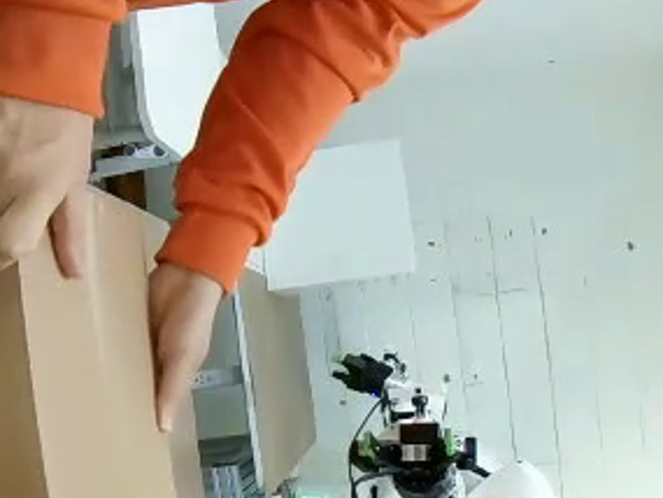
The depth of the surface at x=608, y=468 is 140.2 in.
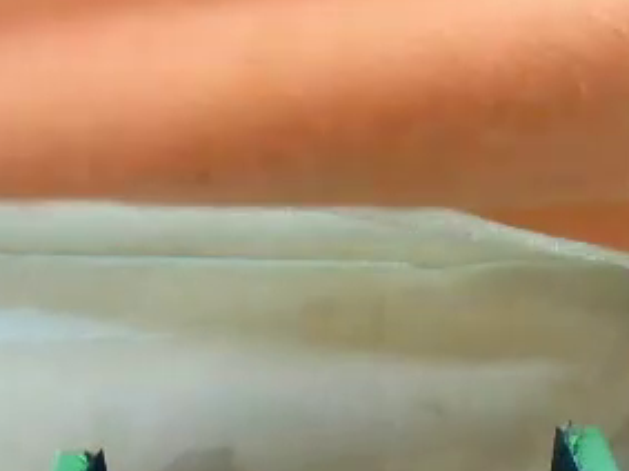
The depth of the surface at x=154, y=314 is 7.1 in.
